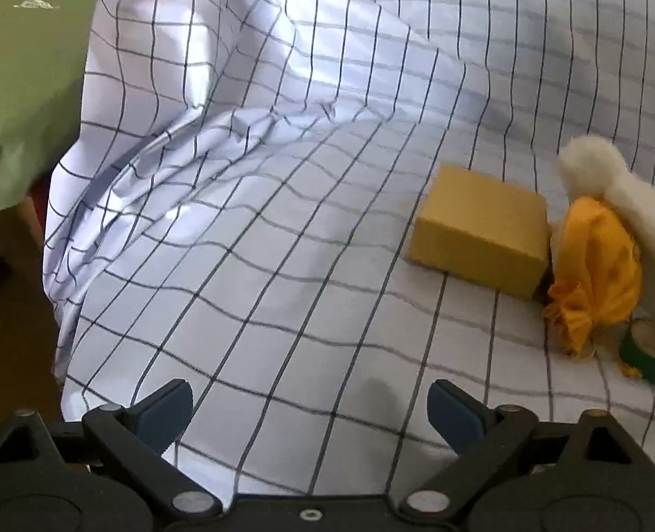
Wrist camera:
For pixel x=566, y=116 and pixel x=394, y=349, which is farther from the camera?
pixel x=566, y=116

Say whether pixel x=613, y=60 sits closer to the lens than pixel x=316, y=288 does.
nope

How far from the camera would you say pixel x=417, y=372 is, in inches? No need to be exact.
7 inches

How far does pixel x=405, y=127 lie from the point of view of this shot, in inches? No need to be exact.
16 inches

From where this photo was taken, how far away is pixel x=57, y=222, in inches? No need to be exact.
10 inches

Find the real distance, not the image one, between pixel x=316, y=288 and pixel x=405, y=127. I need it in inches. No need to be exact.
10 inches

